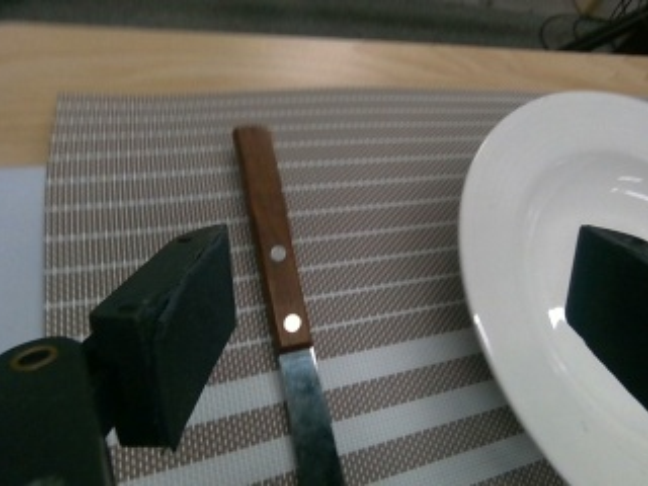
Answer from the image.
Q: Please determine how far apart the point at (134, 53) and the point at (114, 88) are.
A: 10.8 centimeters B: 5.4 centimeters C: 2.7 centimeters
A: C
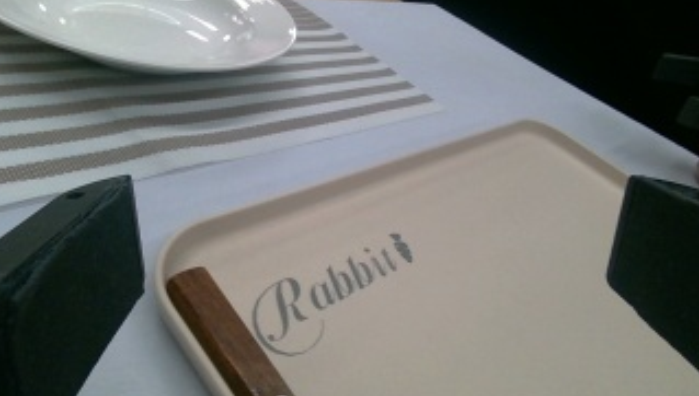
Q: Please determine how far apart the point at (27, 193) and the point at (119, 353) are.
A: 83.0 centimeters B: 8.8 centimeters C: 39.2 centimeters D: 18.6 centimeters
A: B
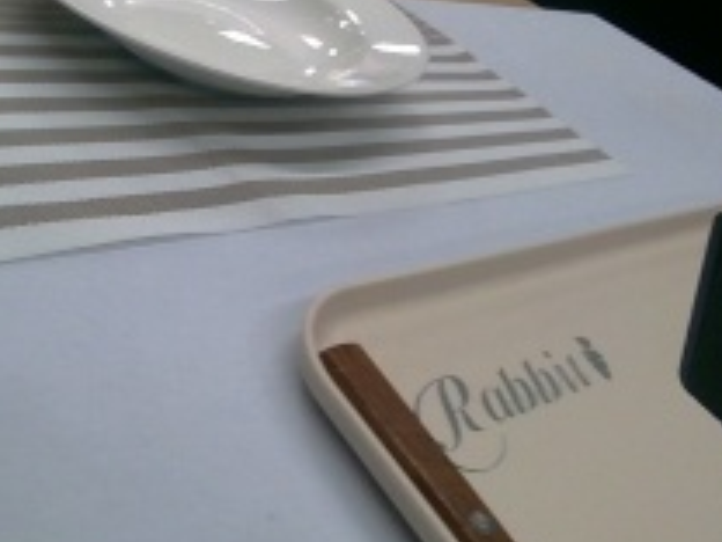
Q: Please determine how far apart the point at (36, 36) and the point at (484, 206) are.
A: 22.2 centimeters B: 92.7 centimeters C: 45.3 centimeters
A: A
